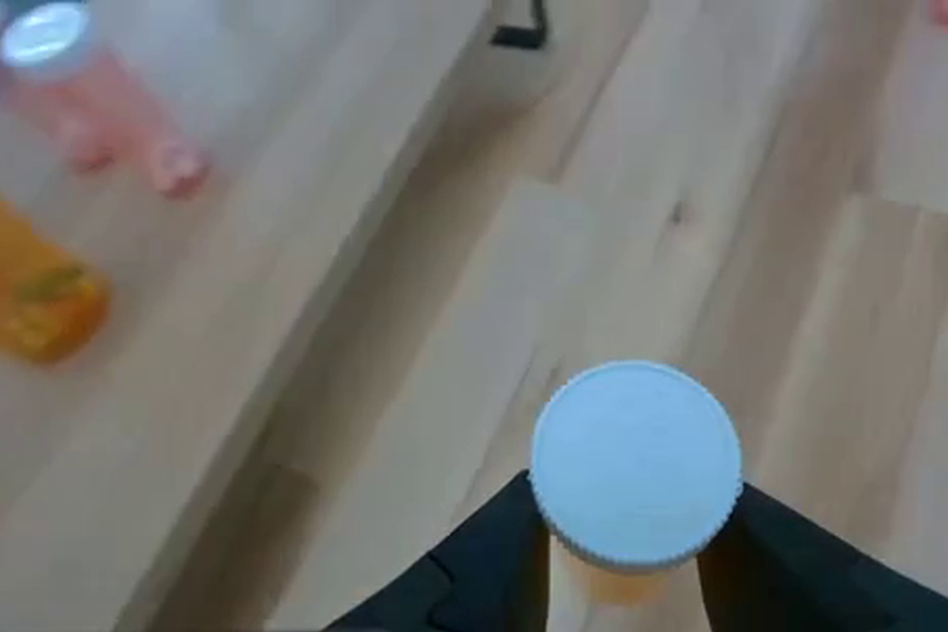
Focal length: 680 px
I'm about to grab the white cap at x=637, y=446. How wide is it? Tell me briefly.
roughly 2.5 centimetres
Estimate the distance between the camera and the white cap at x=637, y=446. Tell me briefly.
8.3 centimetres.
